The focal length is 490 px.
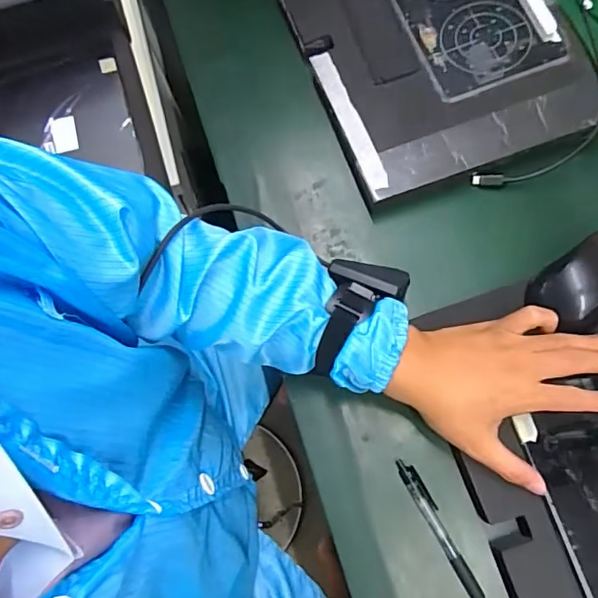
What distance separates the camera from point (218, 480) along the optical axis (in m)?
0.440

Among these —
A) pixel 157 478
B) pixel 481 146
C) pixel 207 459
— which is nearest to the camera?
pixel 157 478

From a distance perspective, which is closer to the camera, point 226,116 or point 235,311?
point 235,311

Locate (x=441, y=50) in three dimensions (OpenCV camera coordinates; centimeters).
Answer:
(14.6, -25.1, 52.0)

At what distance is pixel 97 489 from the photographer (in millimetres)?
275

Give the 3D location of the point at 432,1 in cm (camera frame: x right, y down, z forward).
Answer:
(14.1, -30.8, 53.8)

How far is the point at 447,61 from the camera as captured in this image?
517 mm

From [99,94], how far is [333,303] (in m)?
0.532

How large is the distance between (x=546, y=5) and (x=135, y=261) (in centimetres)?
48.2

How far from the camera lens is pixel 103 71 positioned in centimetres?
71.6

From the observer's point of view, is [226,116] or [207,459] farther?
[226,116]

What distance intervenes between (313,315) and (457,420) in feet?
0.458

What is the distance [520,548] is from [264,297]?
28.8 centimetres

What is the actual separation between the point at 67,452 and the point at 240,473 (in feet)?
0.887

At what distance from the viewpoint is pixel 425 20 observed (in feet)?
1.741

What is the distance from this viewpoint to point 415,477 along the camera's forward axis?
418 mm

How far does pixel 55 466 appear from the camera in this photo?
25.3 centimetres

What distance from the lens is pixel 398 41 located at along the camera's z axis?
53.0 cm

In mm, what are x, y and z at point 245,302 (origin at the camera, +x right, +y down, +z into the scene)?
(-41, 4, 384)

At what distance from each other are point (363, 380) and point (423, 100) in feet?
0.979

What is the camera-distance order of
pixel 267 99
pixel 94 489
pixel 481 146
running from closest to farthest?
pixel 94 489 < pixel 481 146 < pixel 267 99

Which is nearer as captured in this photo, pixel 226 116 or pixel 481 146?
pixel 481 146

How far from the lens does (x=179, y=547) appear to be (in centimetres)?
34.4
